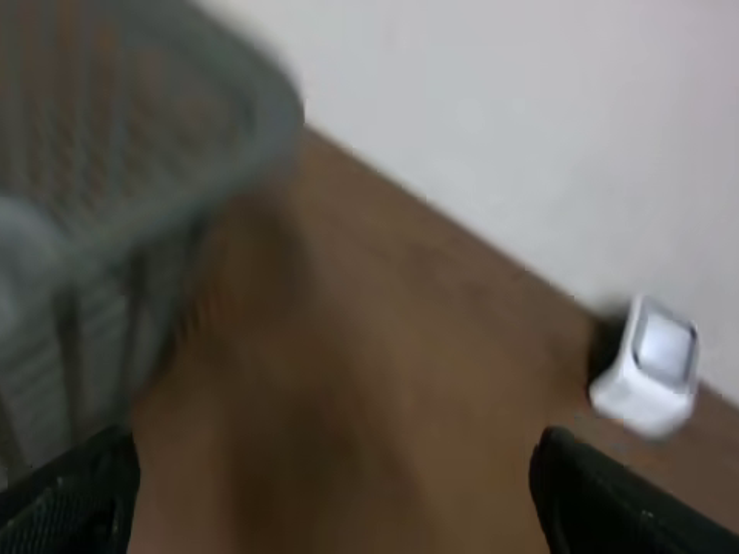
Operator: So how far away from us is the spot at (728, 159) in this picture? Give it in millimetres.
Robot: The spot at (728, 159) sits about 531 mm away.
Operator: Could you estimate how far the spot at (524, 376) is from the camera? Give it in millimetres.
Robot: I'd say 575 mm.
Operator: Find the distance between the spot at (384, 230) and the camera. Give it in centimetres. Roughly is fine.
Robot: 63 cm or so.
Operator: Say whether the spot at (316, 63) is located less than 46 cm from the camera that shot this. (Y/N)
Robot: N.
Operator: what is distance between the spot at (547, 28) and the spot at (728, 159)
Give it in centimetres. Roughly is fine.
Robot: Estimated: 23 cm.
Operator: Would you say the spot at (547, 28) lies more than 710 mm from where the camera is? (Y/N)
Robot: N.
